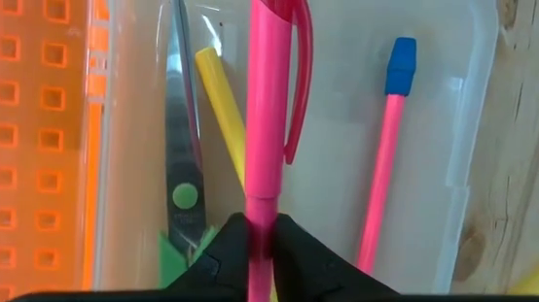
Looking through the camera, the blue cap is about 13 cm away.
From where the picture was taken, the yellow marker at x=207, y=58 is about 12 cm away.
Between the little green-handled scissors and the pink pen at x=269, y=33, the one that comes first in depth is the pink pen.
